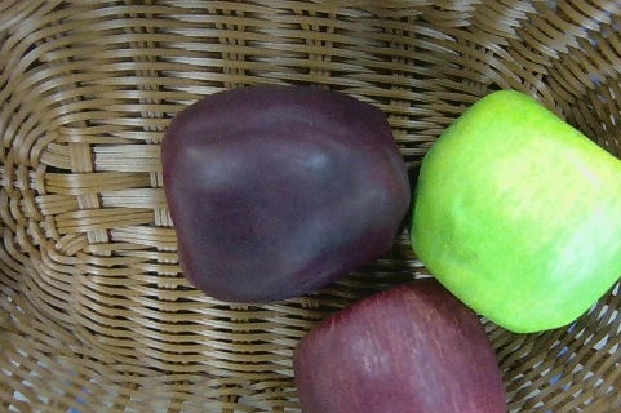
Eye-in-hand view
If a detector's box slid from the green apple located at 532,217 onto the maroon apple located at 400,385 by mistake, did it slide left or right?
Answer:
left
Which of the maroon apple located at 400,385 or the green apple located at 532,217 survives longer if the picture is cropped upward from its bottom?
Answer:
the green apple
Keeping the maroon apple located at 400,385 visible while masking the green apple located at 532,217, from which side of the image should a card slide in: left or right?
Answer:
right
